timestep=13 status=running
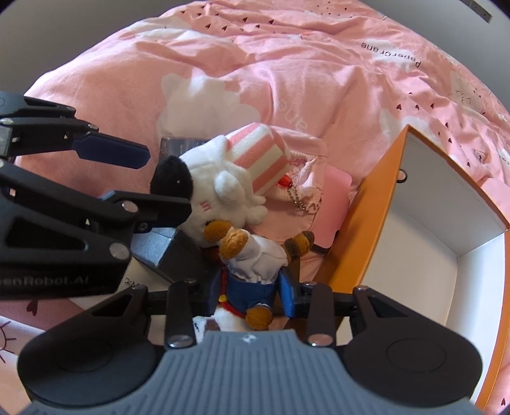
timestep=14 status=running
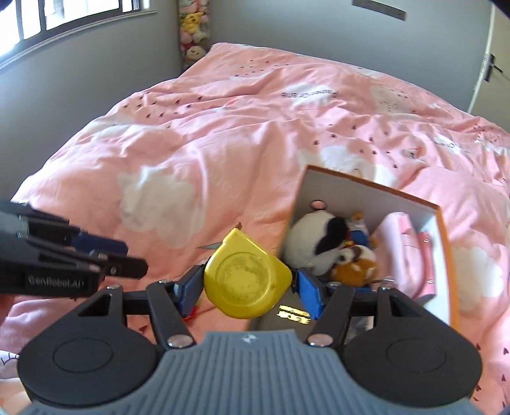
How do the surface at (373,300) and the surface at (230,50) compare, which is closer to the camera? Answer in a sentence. From the camera's viewpoint, the closer of the surface at (373,300) and the surface at (230,50) is the surface at (373,300).
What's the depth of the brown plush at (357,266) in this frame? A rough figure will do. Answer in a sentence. The distance between the lens and the brown plush at (357,266) is 28 centimeters.
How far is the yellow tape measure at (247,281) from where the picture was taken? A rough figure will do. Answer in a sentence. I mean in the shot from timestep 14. The yellow tape measure at (247,281) appears at a camera distance of 13 centimeters.
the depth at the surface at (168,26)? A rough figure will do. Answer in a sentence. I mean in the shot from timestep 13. As far as I can tell, the surface at (168,26) is 36 centimeters from the camera.
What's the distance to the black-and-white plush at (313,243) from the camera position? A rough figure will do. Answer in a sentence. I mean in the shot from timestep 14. As far as I can tell, the black-and-white plush at (313,243) is 28 centimeters from the camera.
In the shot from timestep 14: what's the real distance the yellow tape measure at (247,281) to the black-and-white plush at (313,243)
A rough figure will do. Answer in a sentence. From the yellow tape measure at (247,281) to the black-and-white plush at (313,243) it is 17 centimeters.
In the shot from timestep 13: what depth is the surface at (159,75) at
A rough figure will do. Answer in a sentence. From where the picture was taken, the surface at (159,75) is about 21 centimeters away.
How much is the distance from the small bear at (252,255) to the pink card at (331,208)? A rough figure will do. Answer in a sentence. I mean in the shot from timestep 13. Measured point to point, the small bear at (252,255) and the pink card at (331,208) are 17 centimeters apart.
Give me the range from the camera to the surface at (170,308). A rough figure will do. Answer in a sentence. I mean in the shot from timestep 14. The camera is separated from the surface at (170,308) by 7 centimeters.
